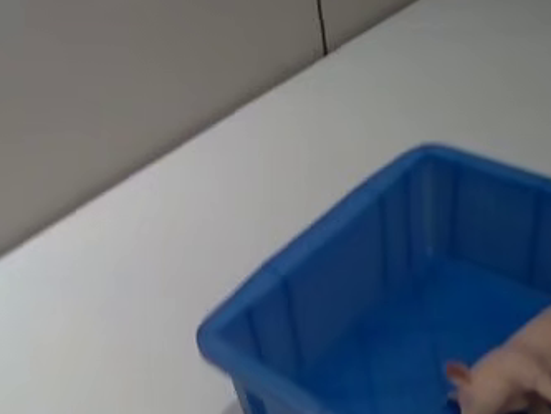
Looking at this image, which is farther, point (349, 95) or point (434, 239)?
point (349, 95)

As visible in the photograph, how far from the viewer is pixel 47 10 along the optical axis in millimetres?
444

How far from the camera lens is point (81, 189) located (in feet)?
1.732

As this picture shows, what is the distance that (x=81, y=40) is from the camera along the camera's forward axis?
0.472 m

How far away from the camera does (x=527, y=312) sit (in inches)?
14.33

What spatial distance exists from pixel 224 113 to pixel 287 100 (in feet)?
0.197

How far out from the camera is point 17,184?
47.4 cm

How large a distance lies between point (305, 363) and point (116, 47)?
0.288 m

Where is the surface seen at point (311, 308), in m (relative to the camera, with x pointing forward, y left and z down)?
(0.336, -0.018, 0.053)

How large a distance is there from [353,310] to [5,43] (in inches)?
11.17

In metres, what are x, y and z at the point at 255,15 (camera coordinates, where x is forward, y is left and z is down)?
(0.598, 0.019, -0.170)

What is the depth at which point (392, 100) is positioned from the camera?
1.923 feet

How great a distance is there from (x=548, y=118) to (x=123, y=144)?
13.38 inches

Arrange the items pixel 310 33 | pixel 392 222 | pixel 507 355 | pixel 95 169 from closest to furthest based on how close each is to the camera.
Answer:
1. pixel 507 355
2. pixel 392 222
3. pixel 95 169
4. pixel 310 33

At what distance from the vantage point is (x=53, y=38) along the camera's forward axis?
1.489 feet

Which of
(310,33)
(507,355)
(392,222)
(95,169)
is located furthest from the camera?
(310,33)

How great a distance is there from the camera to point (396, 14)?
748mm

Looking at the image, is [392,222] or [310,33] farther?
[310,33]

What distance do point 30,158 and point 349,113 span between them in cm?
27.0

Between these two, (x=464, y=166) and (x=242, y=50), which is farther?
(x=242, y=50)

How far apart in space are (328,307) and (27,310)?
21.0 cm

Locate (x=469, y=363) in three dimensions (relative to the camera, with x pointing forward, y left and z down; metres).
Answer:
(0.338, -0.100, 0.081)

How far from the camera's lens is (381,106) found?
0.578 m
